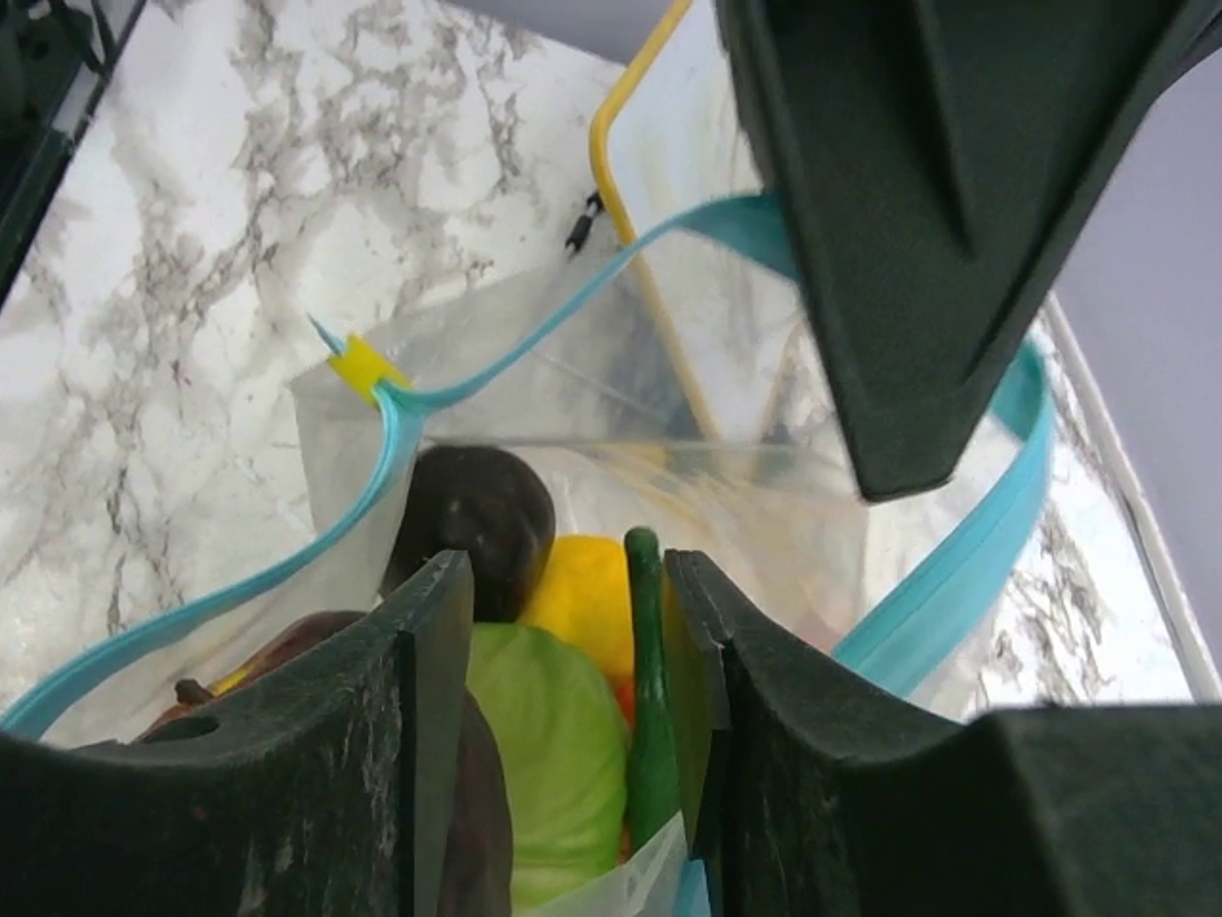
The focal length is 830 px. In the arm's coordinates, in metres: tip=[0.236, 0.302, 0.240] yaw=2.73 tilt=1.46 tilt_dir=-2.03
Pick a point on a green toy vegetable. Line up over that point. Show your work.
Green toy vegetable: pixel (543, 692)
Where the gripper would land: (365, 800)
Error right in the image ≈ 0.025 m
Error up in the image ≈ 0.005 m
Image right, in the arm's axes = (cos(yaw), sin(yaw)) = (cos(2.73), sin(2.73)) = (-0.916, 0.400)
Image up, in the arm's axes = (-sin(yaw), cos(yaw)) = (-0.400, -0.916)
Move = error right × image right + error up × image up = 0.025 × (-0.916, 0.400) + 0.005 × (-0.400, -0.916) = (-0.025, 0.005) m
New position = tip + move = (0.236, 0.302) + (-0.025, 0.005) = (0.211, 0.307) m
Distance to move = √((-0.025)² + 0.005²) = 0.025 m
Lined up already (within 0.02 m)? 0.025 ≥ 0.02, so no
